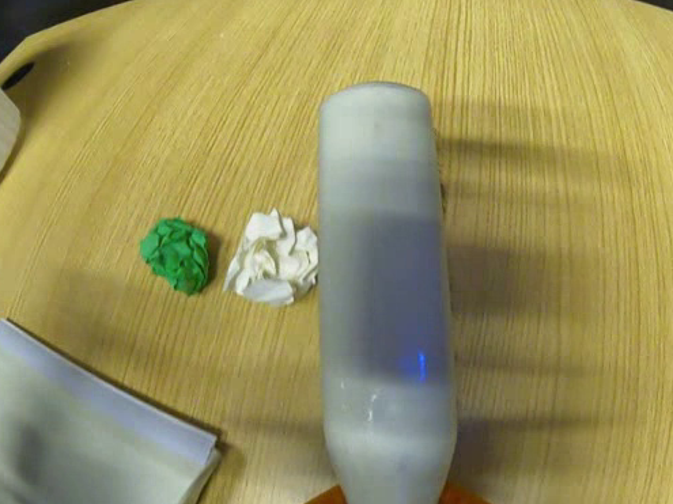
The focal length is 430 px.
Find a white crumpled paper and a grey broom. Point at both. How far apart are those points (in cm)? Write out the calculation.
White crumpled paper: pixel (272, 257), depth ≈ 19.0 cm
Grey broom: pixel (385, 294), depth ≈ 11.2 cm
Offset in the image plane ≈ 5.2 cm
Depth offset = 19.0 - 11.2 = 7.8 cm
Total distance = √(offset in the image plane² + depth offset²) = √(5.2² + 7.8²) = 9.4 cm
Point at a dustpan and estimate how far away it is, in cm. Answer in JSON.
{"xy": [61, 470], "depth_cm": 17.7}
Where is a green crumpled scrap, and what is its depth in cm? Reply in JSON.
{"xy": [176, 254], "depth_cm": 20.0}
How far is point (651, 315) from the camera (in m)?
0.187
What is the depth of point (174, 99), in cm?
27.1
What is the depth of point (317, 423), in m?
0.185
